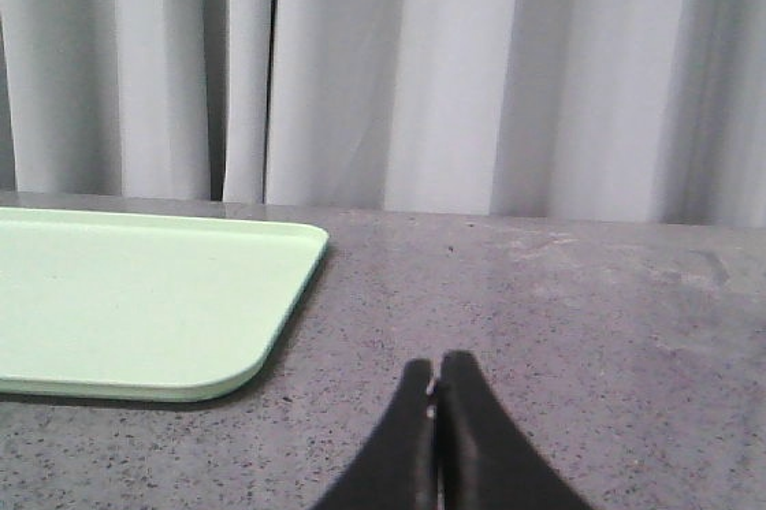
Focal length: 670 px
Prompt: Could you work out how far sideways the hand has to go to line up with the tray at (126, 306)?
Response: 197 millimeters to the left.

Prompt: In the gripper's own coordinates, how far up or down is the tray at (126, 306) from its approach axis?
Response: 127 millimeters down.

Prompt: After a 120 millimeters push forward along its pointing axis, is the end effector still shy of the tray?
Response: Yes.

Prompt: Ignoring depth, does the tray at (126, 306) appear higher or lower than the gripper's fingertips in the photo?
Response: Higher.

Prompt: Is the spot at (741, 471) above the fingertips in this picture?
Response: No.

